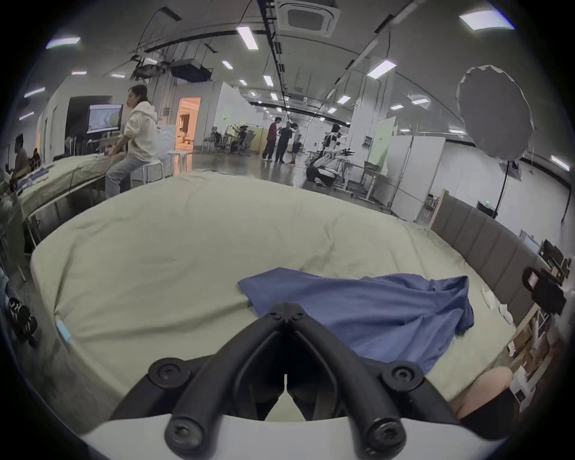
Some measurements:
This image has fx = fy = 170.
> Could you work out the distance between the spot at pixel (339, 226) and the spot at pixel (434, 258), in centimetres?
Just about 51.9 cm.
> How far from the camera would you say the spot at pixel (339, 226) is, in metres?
The depth is 0.653 m.
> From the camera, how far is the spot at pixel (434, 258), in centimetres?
I'd say 60.7 cm.
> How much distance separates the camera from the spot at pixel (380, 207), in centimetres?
It's about 337.5 cm away.
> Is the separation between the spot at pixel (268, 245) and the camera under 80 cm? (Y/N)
Y
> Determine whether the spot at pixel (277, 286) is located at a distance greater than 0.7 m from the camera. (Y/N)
N
